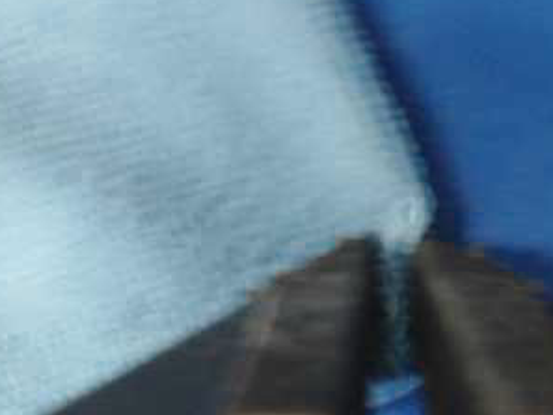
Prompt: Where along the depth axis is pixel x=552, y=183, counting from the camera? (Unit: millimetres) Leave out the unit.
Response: 149

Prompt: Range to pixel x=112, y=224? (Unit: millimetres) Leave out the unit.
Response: 169

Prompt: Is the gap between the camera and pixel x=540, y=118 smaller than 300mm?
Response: yes

